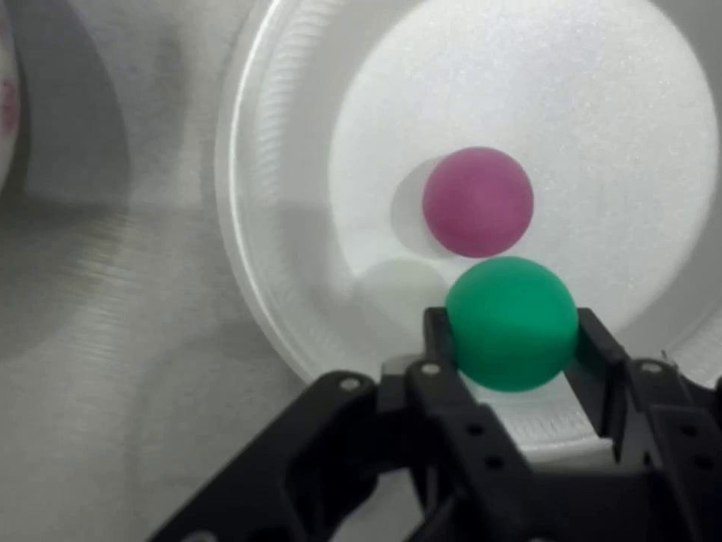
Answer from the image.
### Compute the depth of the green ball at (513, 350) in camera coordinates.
Roughly 5.8 in from the viewpoint.

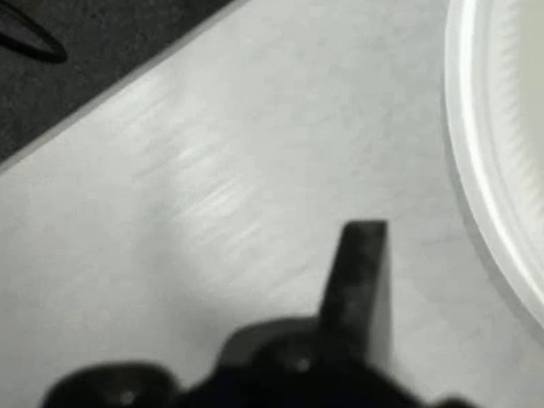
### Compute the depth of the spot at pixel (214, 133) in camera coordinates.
Roughly 12.0 in from the viewpoint.

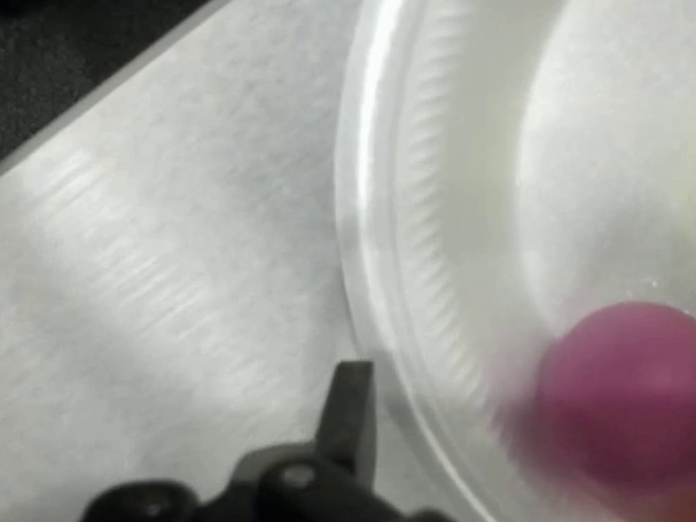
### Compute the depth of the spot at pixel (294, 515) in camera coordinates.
Roughly 4.2 in from the viewpoint.

